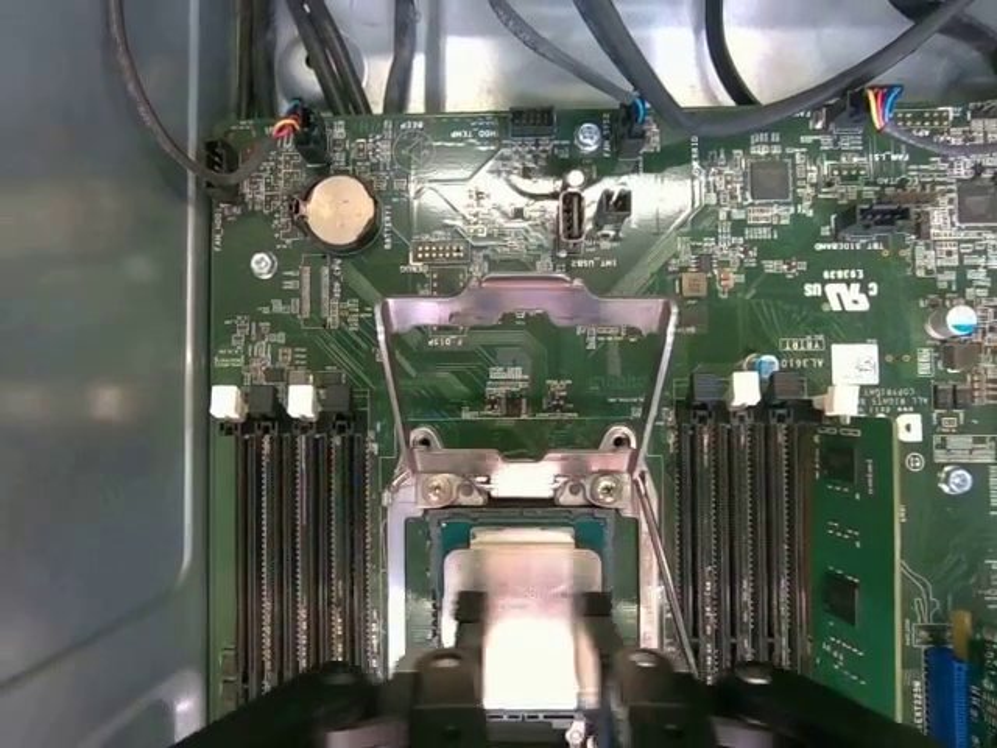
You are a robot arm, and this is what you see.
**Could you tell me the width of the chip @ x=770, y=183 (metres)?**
Approximately 0.011 m.

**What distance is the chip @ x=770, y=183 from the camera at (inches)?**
Approximately 6.9 in.

